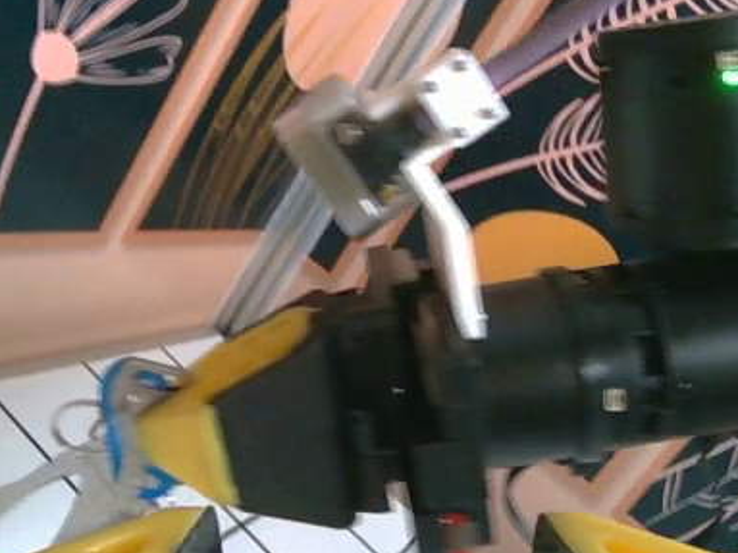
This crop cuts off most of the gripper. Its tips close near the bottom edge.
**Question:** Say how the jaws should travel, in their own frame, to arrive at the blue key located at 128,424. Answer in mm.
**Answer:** 75 mm left, 75 mm down and 120 mm forward

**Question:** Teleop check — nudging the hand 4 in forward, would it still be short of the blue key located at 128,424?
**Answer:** yes

